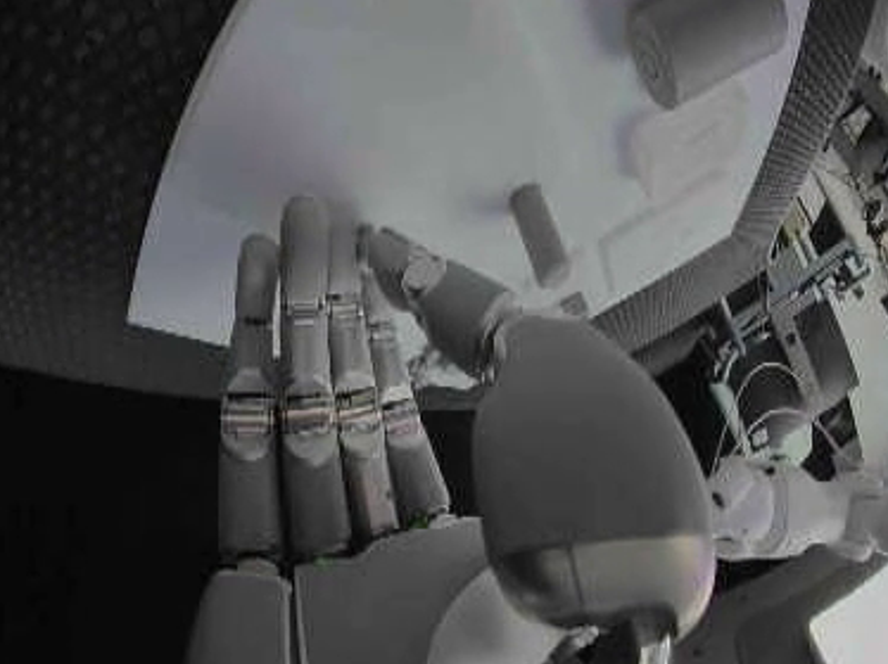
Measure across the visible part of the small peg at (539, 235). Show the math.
Real span ≈ 4.0 cm
Edges: (521, 185), (557, 283)
Apparent span = sqrt((557 - 521)^2 + (283 - 185)^2) = 104 px
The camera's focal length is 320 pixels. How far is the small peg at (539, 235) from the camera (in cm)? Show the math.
Depth = focal length * real span / apparent span = 320 * 4.0 / 104 = 12.3 cm
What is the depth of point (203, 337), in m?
0.16
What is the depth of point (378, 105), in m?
0.09
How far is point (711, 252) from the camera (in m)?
0.33
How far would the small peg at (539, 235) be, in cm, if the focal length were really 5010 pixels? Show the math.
Depth = focal length * real span / apparent span = 5010 * 4.0 / 104 = 192.7 cm
